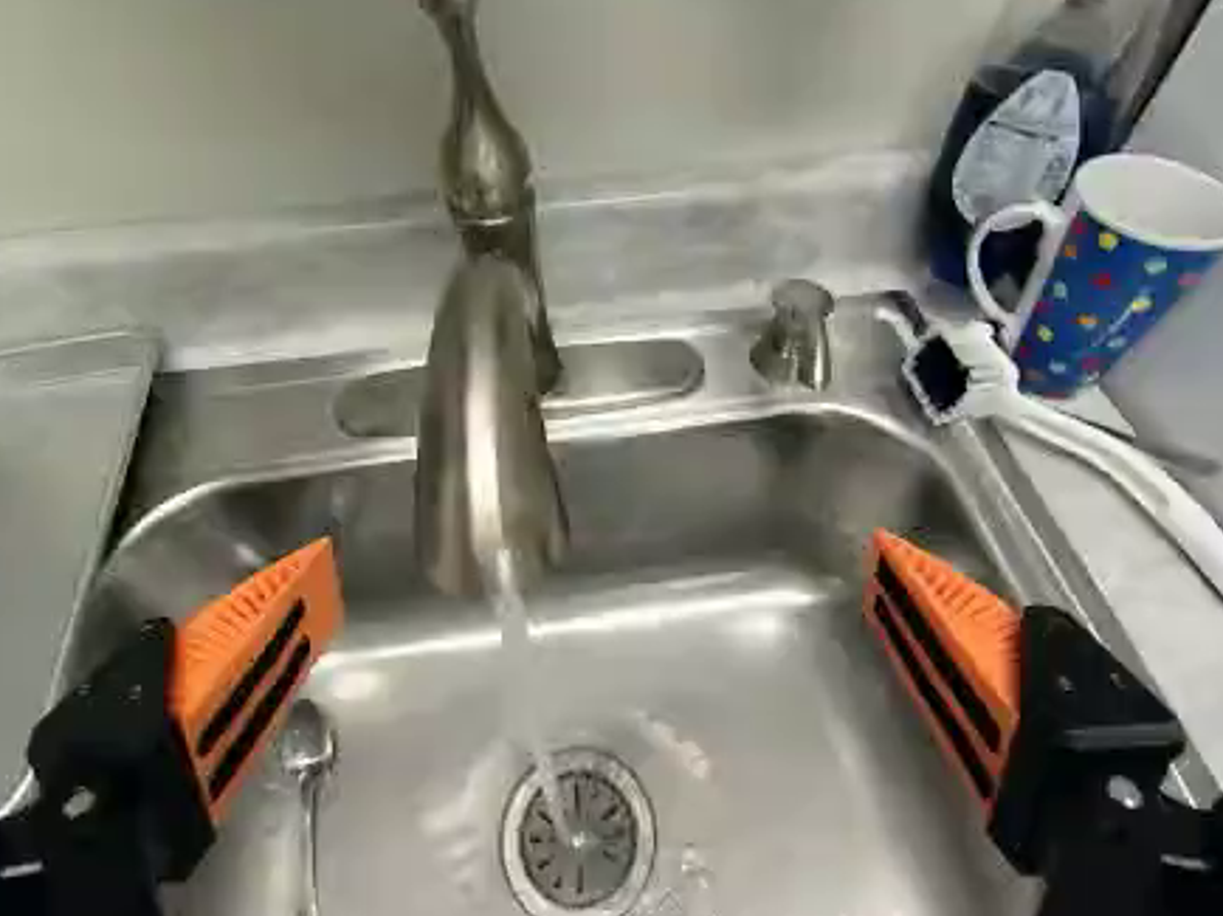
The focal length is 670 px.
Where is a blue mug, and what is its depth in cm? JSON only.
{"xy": [1142, 226], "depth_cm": 37.3}
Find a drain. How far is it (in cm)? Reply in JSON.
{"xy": [579, 883], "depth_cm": 47.8}
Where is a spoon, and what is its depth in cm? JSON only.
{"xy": [308, 742], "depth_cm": 51.1}
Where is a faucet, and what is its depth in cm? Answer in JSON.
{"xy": [491, 525], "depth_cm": 21.1}
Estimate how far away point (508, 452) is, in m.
0.22
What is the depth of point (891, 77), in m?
0.45
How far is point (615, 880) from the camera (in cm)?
47.8
